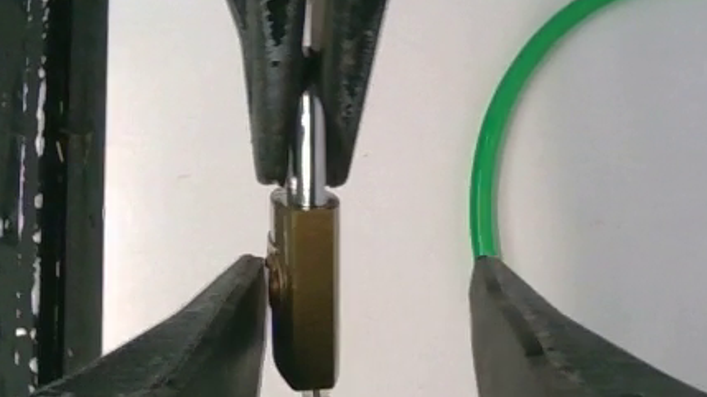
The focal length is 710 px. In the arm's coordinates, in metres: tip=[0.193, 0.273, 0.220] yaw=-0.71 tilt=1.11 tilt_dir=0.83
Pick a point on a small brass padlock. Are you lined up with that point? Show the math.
Small brass padlock: pixel (307, 289)
Spot straight below the gripper: (352, 314)
Gap right in the picture: about -0.012 m
Gap up in the picture: about -0.006 m (measured in the arm's xy plane; from this camera angle, the point appears above the landing spot)
Picture right, in the arm's axes = (cos(yaw), sin(yaw)) = (cos(-0.71), sin(-0.71)) = (0.758, -0.652)
Picture up, in the arm's axes = (-sin(yaw), cos(yaw)) = (0.652, 0.758)
Move = gap right * picture right + gap up * picture up = -0.012 * (0.758, -0.652) + (-0.006) * (0.652, 0.758) = (-0.013, 0.003) m
New position = tip + move = (0.193, 0.273) + (-0.013, 0.003) = (0.180, 0.276) m
Distance to move = sqrt((-0.013)^2 + 0.003^2) = 0.013 m
Lined up (within 0.02 m)? 0.013 < 0.02, so yes
